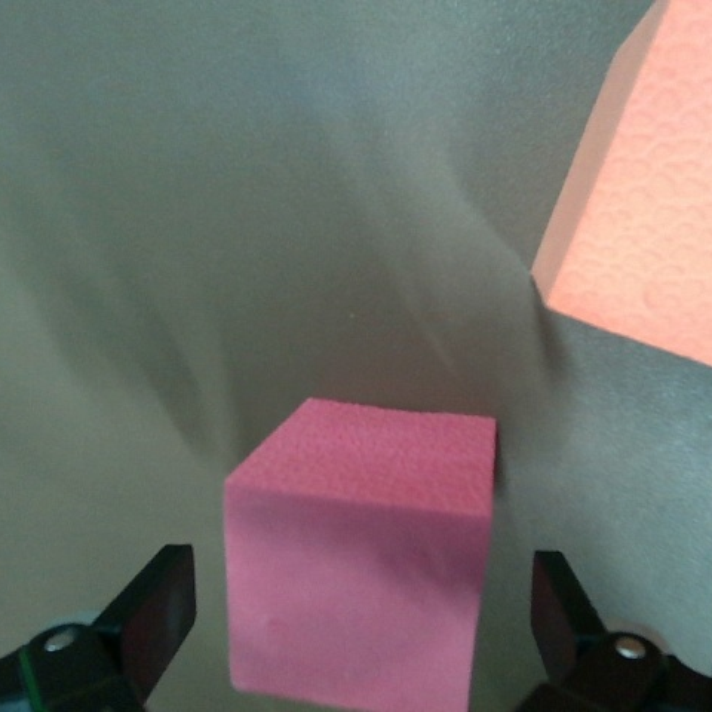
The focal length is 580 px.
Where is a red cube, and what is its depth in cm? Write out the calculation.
Position in the image: (361, 571)
Opposite edges: (226, 542), (484, 570)
Apparent size = sqrt((484 - 226)**2 + (570 - 542)**2) = 260 px
True size ~ 5.9 cm
Distance = focal length * true size / apparent size = 580 * 5.9 / 260 = 13.2 cm
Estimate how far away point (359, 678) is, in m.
0.137
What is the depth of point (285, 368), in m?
0.183
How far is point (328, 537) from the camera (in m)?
0.128
